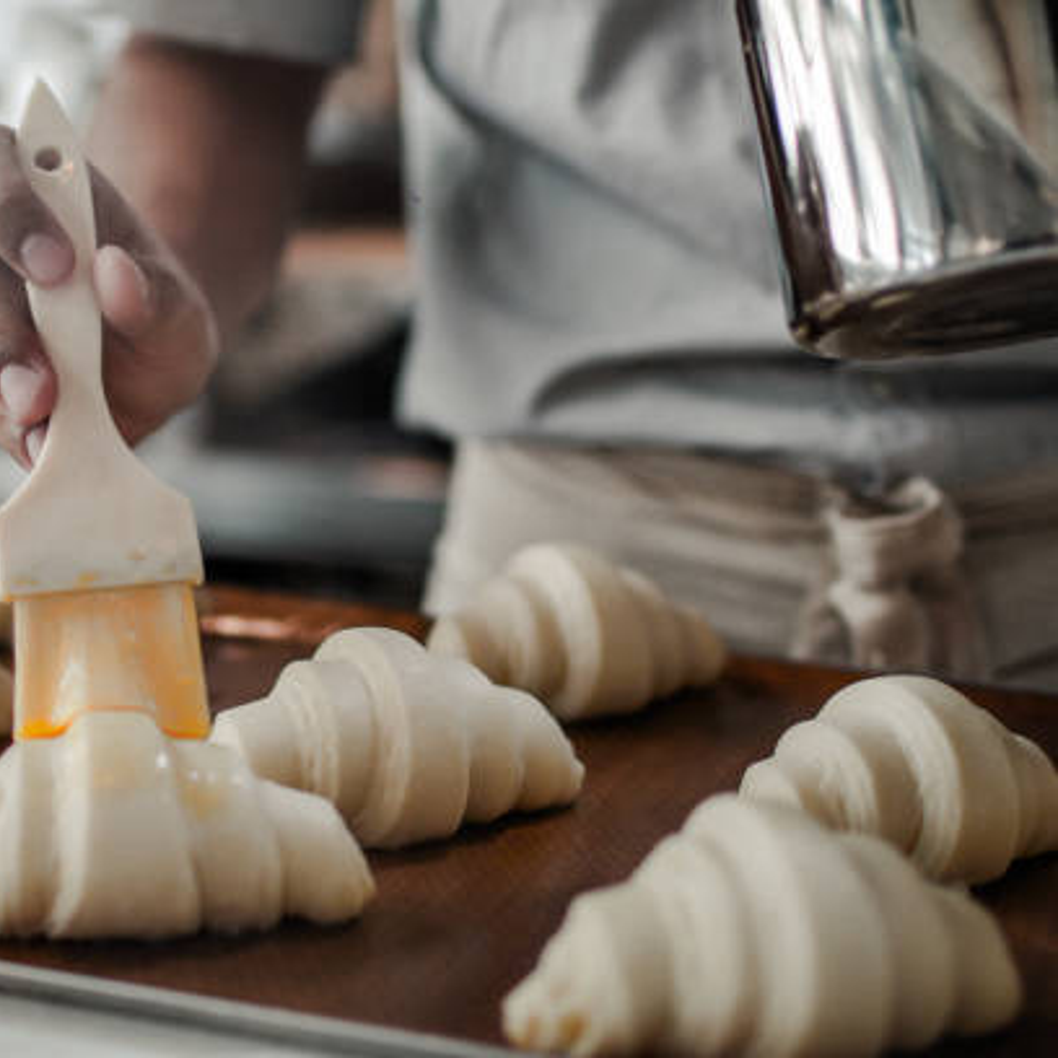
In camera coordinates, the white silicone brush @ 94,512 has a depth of 711 millimetres.
